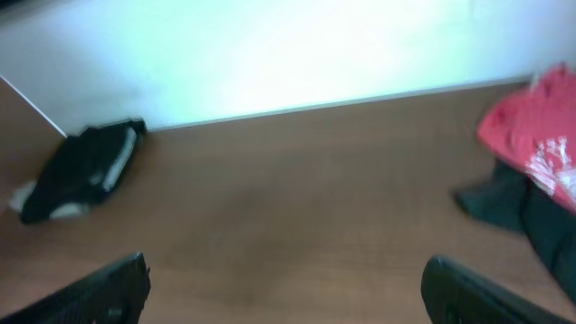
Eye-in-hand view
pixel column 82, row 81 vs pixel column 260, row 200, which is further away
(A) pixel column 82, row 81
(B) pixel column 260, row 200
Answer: (A) pixel column 82, row 81
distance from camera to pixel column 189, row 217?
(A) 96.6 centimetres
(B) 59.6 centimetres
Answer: (B) 59.6 centimetres
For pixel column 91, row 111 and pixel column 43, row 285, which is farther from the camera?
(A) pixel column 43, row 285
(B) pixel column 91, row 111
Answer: (B) pixel column 91, row 111
